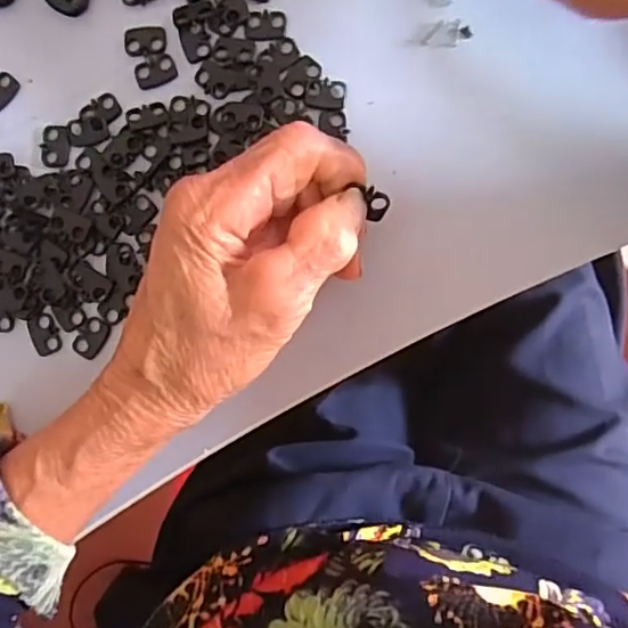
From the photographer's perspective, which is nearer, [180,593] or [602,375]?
[180,593]

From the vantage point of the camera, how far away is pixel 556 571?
35.8cm

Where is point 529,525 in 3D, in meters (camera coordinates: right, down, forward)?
(0.124, 0.123, 0.385)

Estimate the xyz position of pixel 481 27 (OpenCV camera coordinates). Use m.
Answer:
(0.069, -0.119, 0.278)

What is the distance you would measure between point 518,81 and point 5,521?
265 millimetres

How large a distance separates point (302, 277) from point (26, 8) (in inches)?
7.46

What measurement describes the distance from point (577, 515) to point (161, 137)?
316mm

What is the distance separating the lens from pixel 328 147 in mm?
228

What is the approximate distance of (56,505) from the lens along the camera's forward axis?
23.4cm

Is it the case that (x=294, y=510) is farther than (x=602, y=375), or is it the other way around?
(x=602, y=375)

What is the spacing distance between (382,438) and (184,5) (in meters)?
0.284

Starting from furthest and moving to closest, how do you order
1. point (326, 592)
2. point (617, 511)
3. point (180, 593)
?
point (617, 511) → point (180, 593) → point (326, 592)

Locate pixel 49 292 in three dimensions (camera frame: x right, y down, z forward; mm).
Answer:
(-116, -9, 274)

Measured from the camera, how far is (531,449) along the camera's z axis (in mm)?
407

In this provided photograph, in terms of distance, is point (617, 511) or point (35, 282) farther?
point (617, 511)

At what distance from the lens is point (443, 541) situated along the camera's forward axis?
0.375 metres

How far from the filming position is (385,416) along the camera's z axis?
1.447ft

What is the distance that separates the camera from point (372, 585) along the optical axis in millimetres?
318

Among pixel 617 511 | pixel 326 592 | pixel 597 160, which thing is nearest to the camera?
pixel 597 160

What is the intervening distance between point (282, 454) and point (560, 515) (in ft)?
0.551

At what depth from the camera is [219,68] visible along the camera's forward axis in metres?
0.277

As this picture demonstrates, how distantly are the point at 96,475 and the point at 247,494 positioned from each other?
16.4 centimetres

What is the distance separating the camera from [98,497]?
0.806 feet
